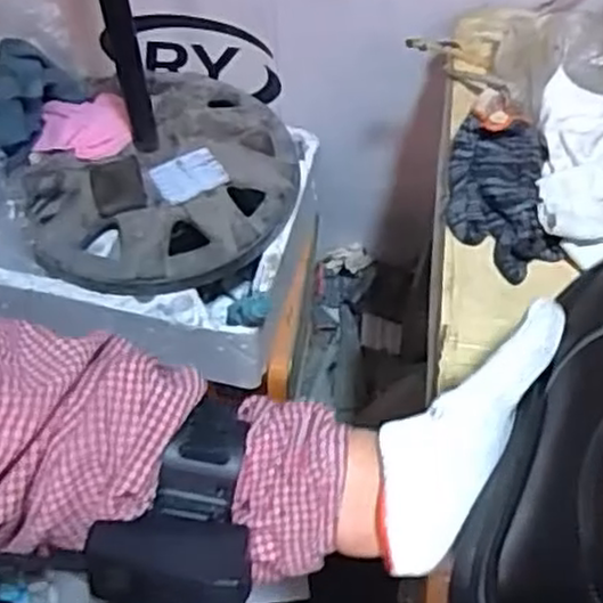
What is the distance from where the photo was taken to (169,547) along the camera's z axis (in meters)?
0.34

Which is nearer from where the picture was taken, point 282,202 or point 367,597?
point 282,202

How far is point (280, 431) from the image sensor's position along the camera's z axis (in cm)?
37.1

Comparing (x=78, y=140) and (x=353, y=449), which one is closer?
(x=353, y=449)

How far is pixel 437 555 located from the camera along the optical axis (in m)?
0.36

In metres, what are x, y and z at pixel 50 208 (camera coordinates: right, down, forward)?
(-0.246, -0.092, 0.808)

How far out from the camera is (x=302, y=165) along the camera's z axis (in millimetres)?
871

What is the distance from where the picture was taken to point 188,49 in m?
0.92

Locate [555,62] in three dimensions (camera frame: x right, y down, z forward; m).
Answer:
(0.229, -0.214, 0.709)

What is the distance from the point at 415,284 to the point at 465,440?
0.78 m

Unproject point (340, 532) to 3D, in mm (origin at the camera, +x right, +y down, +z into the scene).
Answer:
(19, 108, 369)

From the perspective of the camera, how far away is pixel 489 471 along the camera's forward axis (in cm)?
36.2

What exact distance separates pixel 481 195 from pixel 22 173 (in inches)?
18.76

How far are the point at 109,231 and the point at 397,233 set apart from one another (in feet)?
1.52

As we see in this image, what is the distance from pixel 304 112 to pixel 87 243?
0.33 m

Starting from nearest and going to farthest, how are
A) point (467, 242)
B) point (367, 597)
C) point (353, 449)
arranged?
point (353, 449) → point (467, 242) → point (367, 597)

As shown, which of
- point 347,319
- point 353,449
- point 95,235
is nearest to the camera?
point 353,449

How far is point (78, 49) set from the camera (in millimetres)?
930

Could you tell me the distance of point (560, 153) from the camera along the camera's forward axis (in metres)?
0.63

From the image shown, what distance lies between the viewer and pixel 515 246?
0.61 metres

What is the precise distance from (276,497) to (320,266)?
0.83 meters

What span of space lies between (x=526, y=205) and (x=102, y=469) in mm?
403

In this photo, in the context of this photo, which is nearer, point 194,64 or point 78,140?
point 78,140
